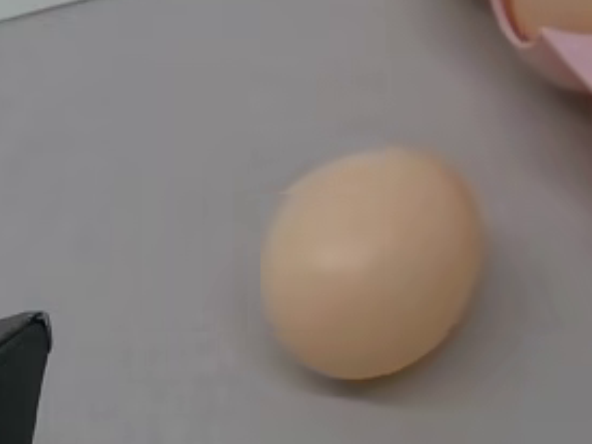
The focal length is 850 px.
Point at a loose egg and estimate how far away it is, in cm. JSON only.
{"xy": [375, 261], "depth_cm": 14.7}
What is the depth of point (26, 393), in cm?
9.5
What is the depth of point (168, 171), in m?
0.205
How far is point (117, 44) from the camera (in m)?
0.236
